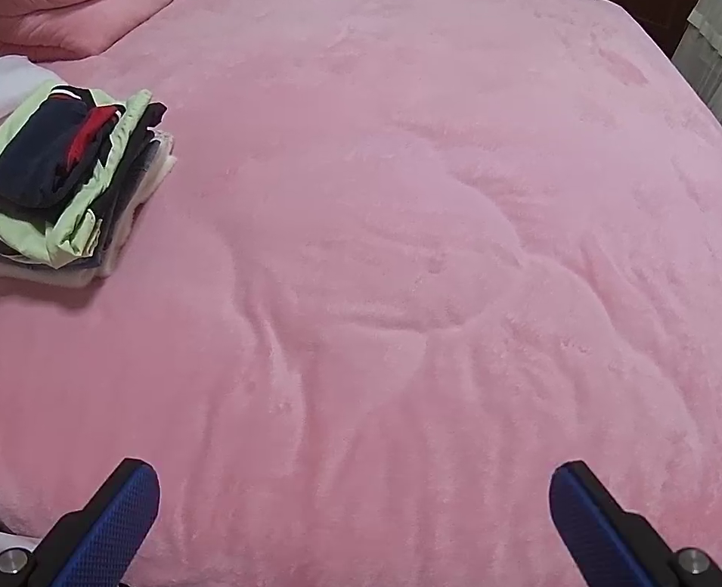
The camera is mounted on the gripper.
- Looking at this photo, is point x=466, y=92 or the wide pink plush bedspread seen at x=443, y=237 farther from where the picture was taken?
- point x=466, y=92
- Distance of point x=156, y=277 from the lens? Round it.
- roughly 23 inches
- Point x=631, y=305 — depth? Round it.
- roughly 21 inches
